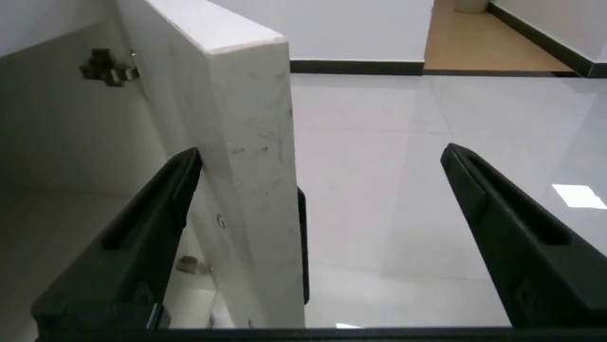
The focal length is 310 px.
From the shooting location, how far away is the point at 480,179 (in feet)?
0.321

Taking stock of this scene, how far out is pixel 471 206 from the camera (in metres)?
0.098

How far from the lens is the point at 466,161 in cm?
10.8
